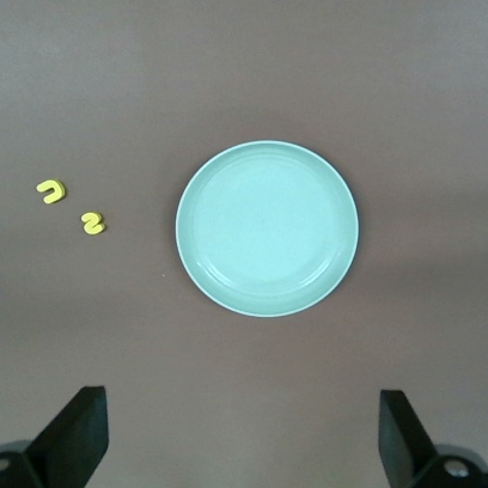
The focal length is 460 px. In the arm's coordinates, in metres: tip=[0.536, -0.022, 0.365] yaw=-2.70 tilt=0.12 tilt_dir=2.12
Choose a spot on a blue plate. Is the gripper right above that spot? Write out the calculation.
Blue plate: at (268, 212)
Where the gripper would land: (260, 210)
Offset right in the picture ~ 0.008 m
Offset up in the picture ~ -0.003 m
Picture right, in the arm's axes = (cos(yaw), sin(yaw)) = (cos(-2.70), sin(-2.70)) = (-0.904, -0.427)
Picture up, in the arm's axes = (-sin(yaw), cos(yaw)) = (0.427, -0.904)
Move = offset right * picture right + offset up * picture up = 0.008 * (-0.904, -0.427) + (-0.003) * (0.427, -0.904) = (-0.009, -0.001) m
New position = tip + move = (0.536, -0.022) + (-0.009, -0.001) = (0.527, -0.023) m
Length of the move = sqrt((-0.009)**2 + (-0.001)**2) = 0.009 m
Lined up (within 0.02 m)? 0.009 < 0.02, so yes
